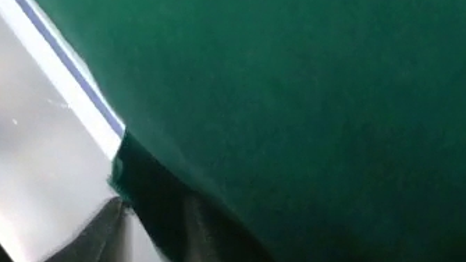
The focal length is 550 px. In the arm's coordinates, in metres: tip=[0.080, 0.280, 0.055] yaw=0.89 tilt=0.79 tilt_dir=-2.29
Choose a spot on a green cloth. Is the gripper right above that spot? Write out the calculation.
Green cloth: at (327, 3)
Spot straight below the gripper: (159, 207)
Gap right in the picture: about 0.022 m
Gap up in the picture: about 0.065 m
Picture right, in the arm's axes = (cos(yaw), sin(yaw)) = (cos(0.89), sin(0.89)) = (0.629, 0.777)
Picture up, in the arm's axes = (-sin(yaw), cos(yaw)) = (-0.777, 0.629)
Move = gap right * picture right + gap up * picture up = 0.022 * (0.629, 0.777) + 0.065 * (-0.777, 0.629) = (-0.037, 0.058) m
New position = tip + move = (0.080, 0.280) + (-0.037, 0.058) = (0.043, 0.338) m
Distance to move = sqrt((-0.037)^2 + 0.058^2) = 0.069 m
Lined up (within 0.02 m)? 0.069 >= 0.02, so no
